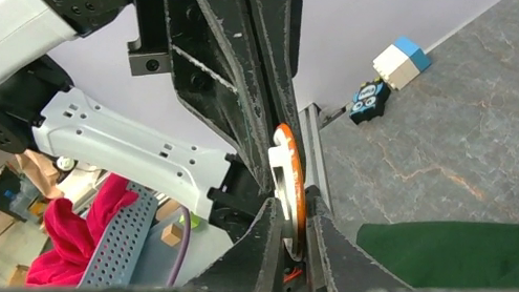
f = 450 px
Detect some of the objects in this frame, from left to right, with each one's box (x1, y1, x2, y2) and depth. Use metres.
- red cloth: [25, 174, 138, 286]; 0.834 m
- gray perforated basket: [78, 182, 158, 287]; 0.805 m
- black and blue device: [349, 78, 391, 125]; 0.646 m
- blue and white block: [373, 37, 431, 89]; 0.633 m

